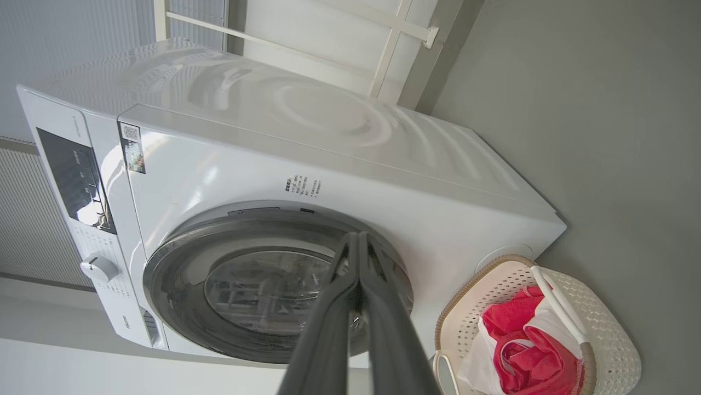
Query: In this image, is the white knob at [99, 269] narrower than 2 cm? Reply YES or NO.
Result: NO.
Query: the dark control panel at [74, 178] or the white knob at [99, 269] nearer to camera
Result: The dark control panel.
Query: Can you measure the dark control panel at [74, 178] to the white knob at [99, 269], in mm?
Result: 181 mm.
